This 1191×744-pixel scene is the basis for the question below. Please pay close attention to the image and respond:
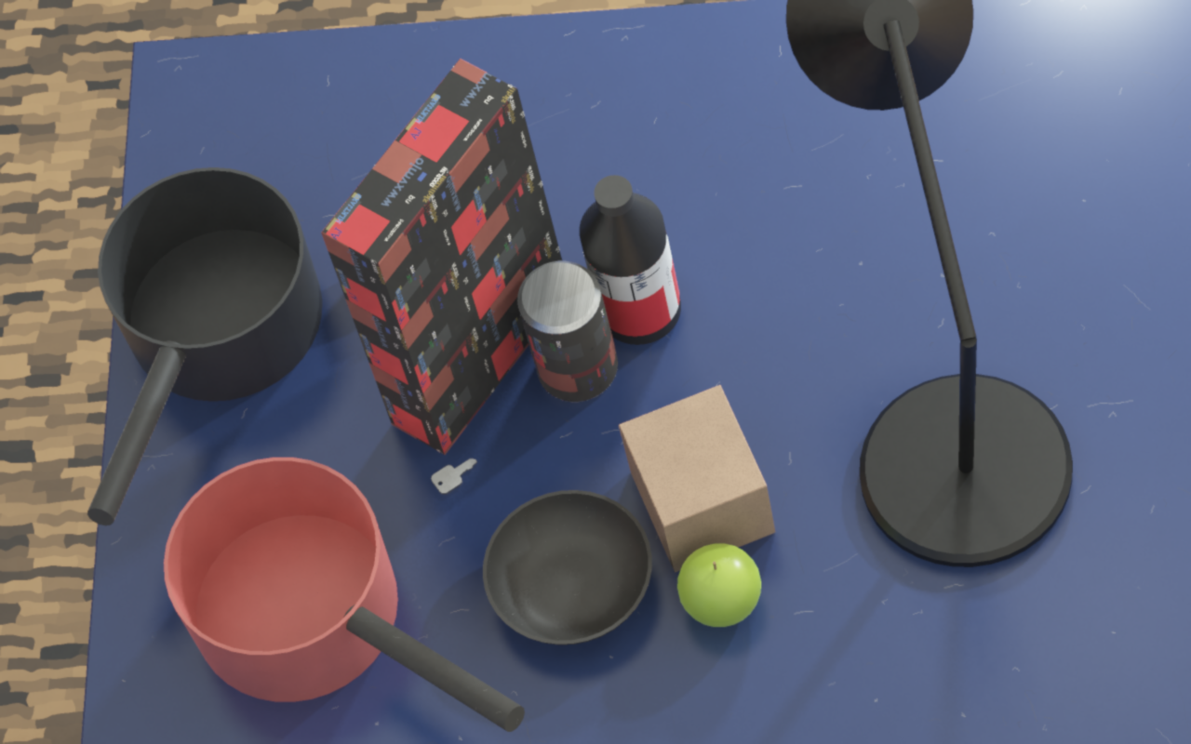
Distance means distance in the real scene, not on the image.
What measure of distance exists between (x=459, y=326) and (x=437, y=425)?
0.318ft

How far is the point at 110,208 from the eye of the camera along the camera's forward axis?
13.059 feet

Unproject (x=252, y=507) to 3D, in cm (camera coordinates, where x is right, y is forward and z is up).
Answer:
(-27.4, 300.7, -10.8)

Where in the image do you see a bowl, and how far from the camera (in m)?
(567,567), 2.979 m

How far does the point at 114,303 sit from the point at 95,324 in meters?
0.836

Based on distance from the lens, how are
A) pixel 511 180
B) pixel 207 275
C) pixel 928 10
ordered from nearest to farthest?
pixel 928 10 < pixel 511 180 < pixel 207 275

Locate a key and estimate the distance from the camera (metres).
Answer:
[451, 476], 3.032 metres

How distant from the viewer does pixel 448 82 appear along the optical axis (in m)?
2.848

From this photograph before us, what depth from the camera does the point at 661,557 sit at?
117.24 inches

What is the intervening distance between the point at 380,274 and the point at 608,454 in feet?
1.049

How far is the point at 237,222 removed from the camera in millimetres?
3160

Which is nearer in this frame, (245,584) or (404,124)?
(245,584)

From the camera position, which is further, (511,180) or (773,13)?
(773,13)

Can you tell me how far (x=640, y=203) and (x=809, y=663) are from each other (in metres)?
0.383

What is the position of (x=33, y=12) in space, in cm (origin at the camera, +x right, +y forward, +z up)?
(-61.3, 411.6, 39.3)

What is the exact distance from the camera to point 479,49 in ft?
10.604

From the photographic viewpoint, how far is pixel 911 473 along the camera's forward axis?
296.6 cm

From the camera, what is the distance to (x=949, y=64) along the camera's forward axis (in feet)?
9.145

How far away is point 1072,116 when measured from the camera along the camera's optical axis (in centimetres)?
312.6
